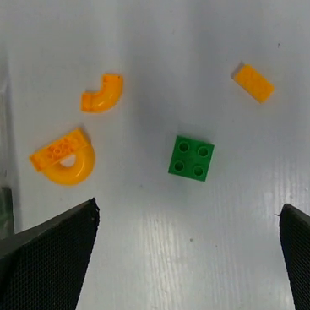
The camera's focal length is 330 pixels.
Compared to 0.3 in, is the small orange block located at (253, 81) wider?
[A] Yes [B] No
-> A
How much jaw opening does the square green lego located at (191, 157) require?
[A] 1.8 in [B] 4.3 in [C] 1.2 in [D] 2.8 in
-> C
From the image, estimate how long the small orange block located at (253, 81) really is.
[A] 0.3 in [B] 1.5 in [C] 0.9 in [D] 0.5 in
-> B
